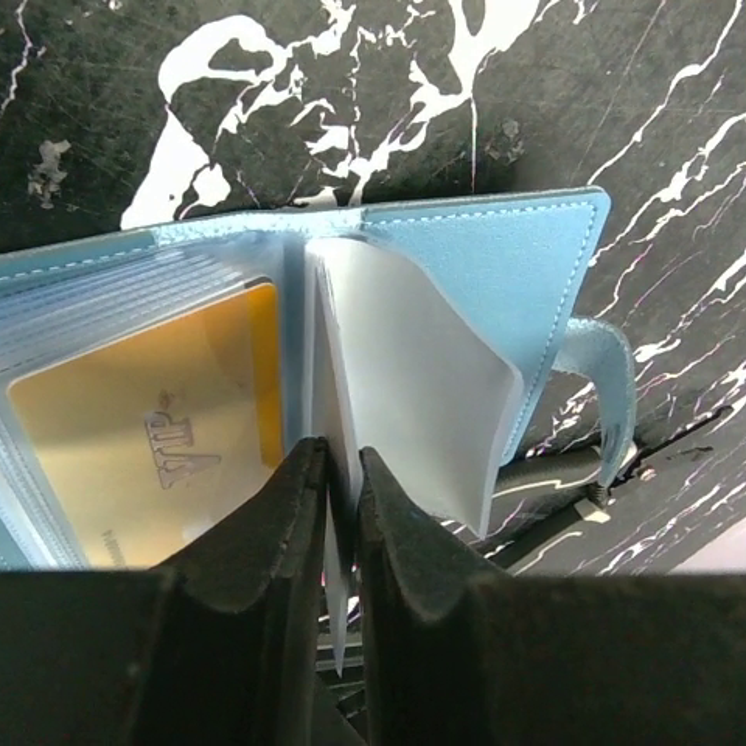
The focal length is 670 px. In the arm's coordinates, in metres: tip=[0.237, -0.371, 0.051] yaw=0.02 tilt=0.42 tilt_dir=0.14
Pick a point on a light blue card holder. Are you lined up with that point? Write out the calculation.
Light blue card holder: at (498, 247)
Spot straight below the gripper: (301, 393)
Error right in the picture ~ 0.054 m
Error up in the picture ~ 0.023 m
Picture right, in the arm's axes = (cos(yaw), sin(yaw)) = (cos(0.02), sin(0.02)) = (1.000, 0.020)
Picture up, in the arm's axes = (-sin(yaw), cos(yaw)) = (-0.020, 1.000)
Move = error right * picture right + error up * picture up = 0.054 * (1.000, 0.020) + 0.023 * (-0.020, 1.000) = (0.054, 0.024) m
Target = tip + move = (0.237, -0.371) + (0.054, 0.024) = (0.291, -0.347) m
Length of the move = sqrt(0.054**2 + 0.024**2) = 0.059 m
Lined up (within 0.02 m)? 0.059 >= 0.02, so no
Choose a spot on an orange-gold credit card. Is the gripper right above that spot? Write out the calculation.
Orange-gold credit card: at (151, 415)
Spot straight below the gripper: (301, 393)
Error right in the picture ~ -0.035 m
Error up in the picture ~ 0.003 m
Picture right, in the arm's axes = (cos(yaw), sin(yaw)) = (cos(0.02), sin(0.02)) = (1.000, 0.020)
Picture up, in the arm's axes = (-sin(yaw), cos(yaw)) = (-0.020, 1.000)
Move = error right * picture right + error up * picture up = -0.035 * (1.000, 0.020) + 0.003 * (-0.020, 1.000) = (-0.035, 0.002) m
Target = tip + move = (0.237, -0.371) + (-0.035, 0.002) = (0.202, -0.369) m
Length of the move = sqrt((-0.035)**2 + 0.002**2) = 0.035 m
Lined up (within 0.02 m)? 0.035 >= 0.02, so no
